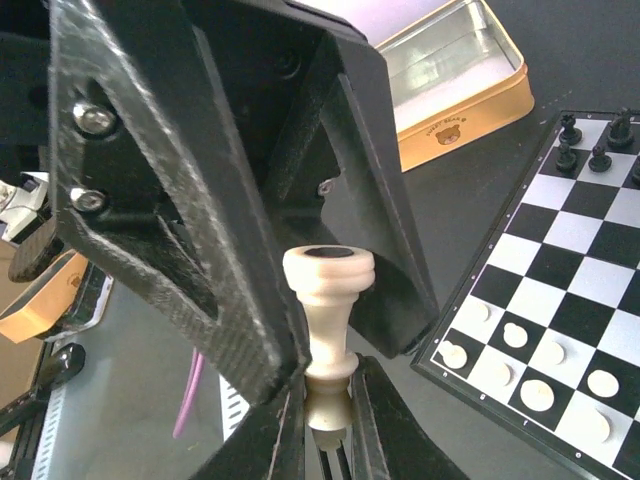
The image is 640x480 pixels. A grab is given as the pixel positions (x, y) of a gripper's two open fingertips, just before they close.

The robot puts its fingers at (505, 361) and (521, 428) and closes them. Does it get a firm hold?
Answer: No

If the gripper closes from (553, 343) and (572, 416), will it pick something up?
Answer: No

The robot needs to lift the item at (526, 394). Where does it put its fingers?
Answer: [[522, 350], [555, 447]]

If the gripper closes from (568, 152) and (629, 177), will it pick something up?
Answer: No

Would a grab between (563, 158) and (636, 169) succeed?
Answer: No

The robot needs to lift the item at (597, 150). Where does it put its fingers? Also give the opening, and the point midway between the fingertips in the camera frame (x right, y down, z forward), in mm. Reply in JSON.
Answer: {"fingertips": [[590, 154], [611, 170]], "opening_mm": 24, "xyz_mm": [232, -64, 315]}

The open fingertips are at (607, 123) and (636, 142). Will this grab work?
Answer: Yes

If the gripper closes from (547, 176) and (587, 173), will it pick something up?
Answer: No

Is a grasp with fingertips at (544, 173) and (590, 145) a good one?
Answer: Yes

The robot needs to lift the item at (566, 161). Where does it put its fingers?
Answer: [[547, 165], [584, 152]]

